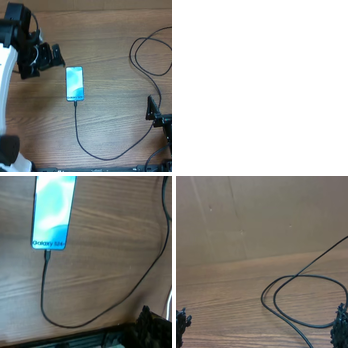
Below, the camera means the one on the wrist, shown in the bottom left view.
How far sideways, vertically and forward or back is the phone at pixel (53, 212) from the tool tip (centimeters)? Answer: 3 cm left, 3 cm up, 25 cm forward
